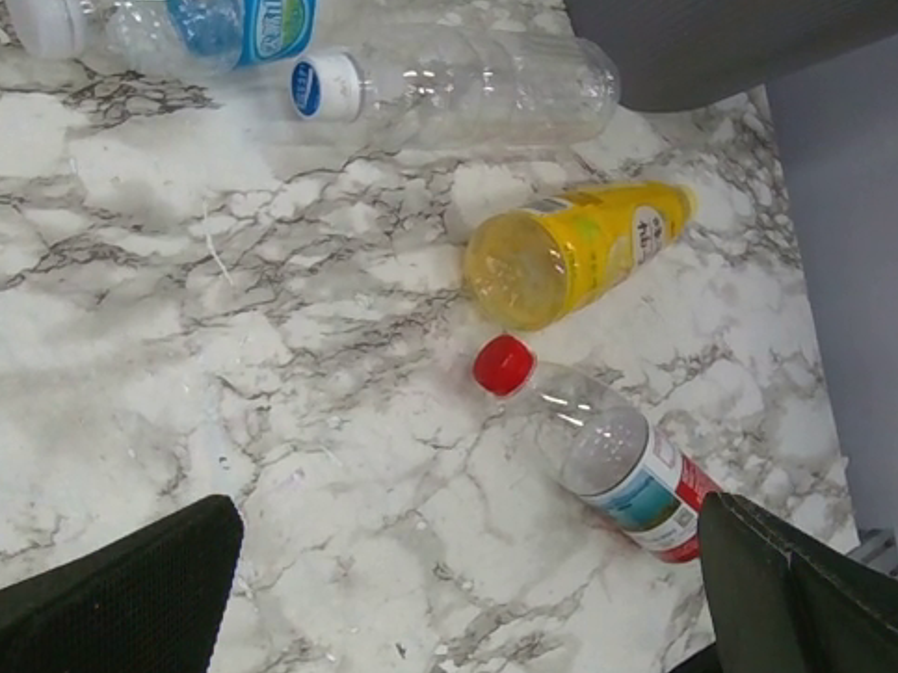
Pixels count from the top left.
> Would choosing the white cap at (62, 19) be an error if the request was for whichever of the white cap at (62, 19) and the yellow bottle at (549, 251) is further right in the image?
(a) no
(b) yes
(b) yes
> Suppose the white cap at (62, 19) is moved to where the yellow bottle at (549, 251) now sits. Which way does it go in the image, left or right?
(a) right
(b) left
(a) right
